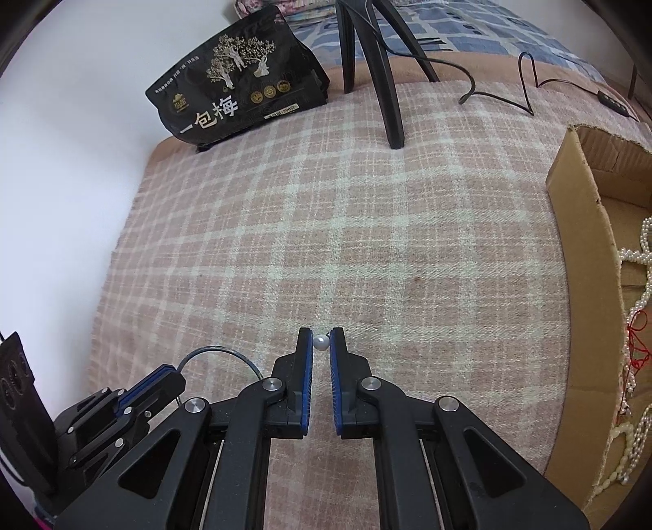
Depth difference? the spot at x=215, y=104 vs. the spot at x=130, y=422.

0.168 m.

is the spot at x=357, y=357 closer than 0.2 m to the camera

Yes

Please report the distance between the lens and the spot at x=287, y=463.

I'd estimate 0.135 m.

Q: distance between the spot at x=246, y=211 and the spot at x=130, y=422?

About 0.202 m.

